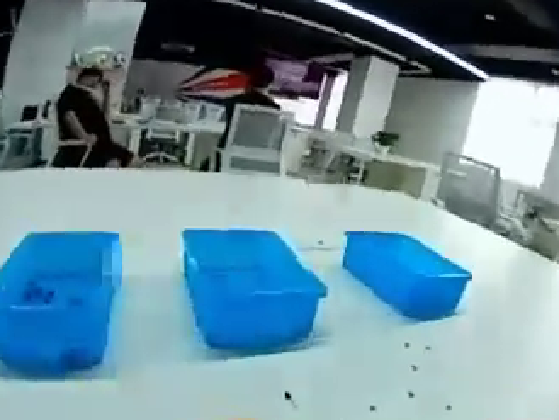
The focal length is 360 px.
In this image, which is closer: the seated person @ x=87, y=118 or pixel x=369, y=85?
the seated person @ x=87, y=118

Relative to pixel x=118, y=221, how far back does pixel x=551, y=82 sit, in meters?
3.1 m

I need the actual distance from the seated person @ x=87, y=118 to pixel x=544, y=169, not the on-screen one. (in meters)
5.1 m

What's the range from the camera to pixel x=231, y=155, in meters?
2.5 m

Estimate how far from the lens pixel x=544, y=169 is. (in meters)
3.7 m

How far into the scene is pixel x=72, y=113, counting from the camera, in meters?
2.3 m

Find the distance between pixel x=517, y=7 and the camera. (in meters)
2.4 m

